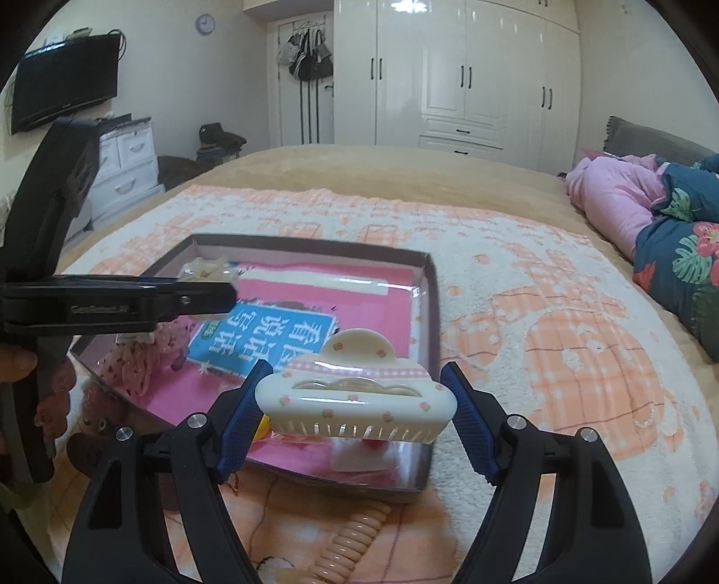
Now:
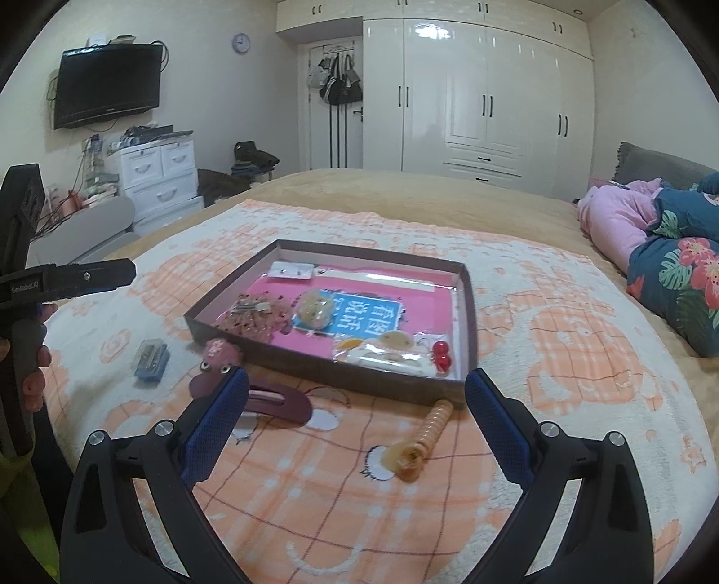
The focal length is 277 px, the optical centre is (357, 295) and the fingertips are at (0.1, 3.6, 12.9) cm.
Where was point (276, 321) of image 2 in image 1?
[163, 353]
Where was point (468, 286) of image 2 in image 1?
[432, 285]
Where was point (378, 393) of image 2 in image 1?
[279, 477]
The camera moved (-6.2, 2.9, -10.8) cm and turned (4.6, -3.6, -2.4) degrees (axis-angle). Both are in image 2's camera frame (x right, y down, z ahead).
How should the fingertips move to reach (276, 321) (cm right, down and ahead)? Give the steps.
In image 1: (163, 353)
Lens distortion: too large to triangulate
Estimated depth ~ 30.1 cm
Right of the camera ~ -9.0 cm
Down from the camera ~ 2.9 cm
Offset = (right, down, depth) - fingertips = (-9.0, 2.9, 30.1) - (0.1, 3.6, 12.9) = (-9.1, -0.7, 17.2) cm
Would the fingertips close on that exact spot? no
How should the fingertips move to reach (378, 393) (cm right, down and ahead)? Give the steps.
In image 1: (279, 477)
Lens distortion: too large to triangulate
Estimated depth ~ 23.0 cm
Right of the camera ~ 1.9 cm
Down from the camera ~ 8.6 cm
Offset = (right, down, depth) - fingertips = (1.9, 8.6, 23.0) - (0.1, 3.6, 12.9) = (1.8, 5.0, 10.1) cm
Would the fingertips close on that exact spot? no
